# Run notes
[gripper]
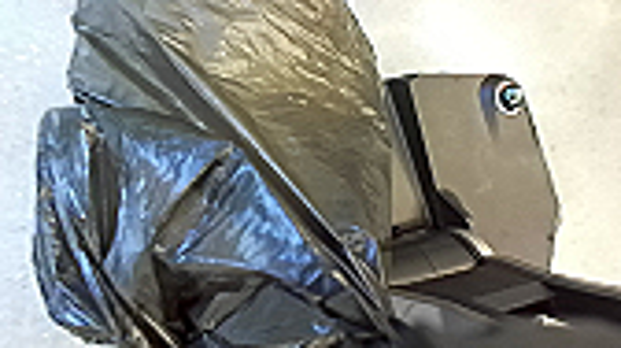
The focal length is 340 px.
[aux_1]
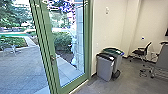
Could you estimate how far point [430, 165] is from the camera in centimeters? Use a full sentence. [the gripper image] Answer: Point [430, 165] has a depth from the camera of 51.6 cm.
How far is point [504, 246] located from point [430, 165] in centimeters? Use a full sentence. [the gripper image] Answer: The actual distance between point [504, 246] and point [430, 165] is close to 17.4 cm.
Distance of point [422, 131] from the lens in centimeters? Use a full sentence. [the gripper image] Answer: The depth of point [422, 131] is 52.4 cm.
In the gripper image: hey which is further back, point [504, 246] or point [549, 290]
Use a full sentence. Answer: Of point [504, 246] and point [549, 290], the one sitting further away is point [504, 246].
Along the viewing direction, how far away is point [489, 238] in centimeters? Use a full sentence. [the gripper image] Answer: Looking through the camera, point [489, 238] is about 52.0 cm away.
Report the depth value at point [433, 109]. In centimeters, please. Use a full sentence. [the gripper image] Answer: From where the picture was taken, point [433, 109] is about 53.9 cm away.
